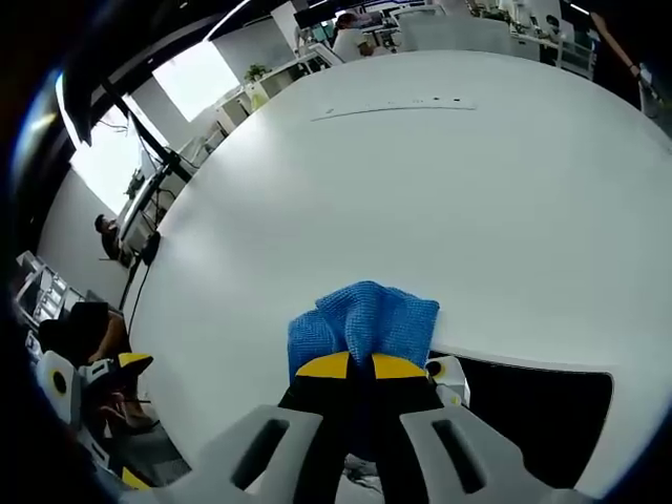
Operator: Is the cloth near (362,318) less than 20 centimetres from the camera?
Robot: yes
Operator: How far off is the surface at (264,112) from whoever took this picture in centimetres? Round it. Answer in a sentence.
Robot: Looking through the camera, the surface at (264,112) is about 61 centimetres away.
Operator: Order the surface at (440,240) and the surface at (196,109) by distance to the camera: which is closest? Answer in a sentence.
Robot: Between the surface at (440,240) and the surface at (196,109), the one closer to the camera is the surface at (440,240).
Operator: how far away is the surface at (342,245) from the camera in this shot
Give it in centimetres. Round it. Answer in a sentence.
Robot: Measured from the camera, the surface at (342,245) is 19 centimetres away.
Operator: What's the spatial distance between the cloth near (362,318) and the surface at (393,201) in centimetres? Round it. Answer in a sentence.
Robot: The 3D distance between the cloth near (362,318) and the surface at (393,201) comes to 12 centimetres.
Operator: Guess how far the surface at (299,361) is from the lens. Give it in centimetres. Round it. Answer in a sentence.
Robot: Seen from the camera, the surface at (299,361) lies at a depth of 12 centimetres.
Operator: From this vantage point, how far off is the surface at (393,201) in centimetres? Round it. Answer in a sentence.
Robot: From the viewpoint of this photo, the surface at (393,201) is 20 centimetres away.
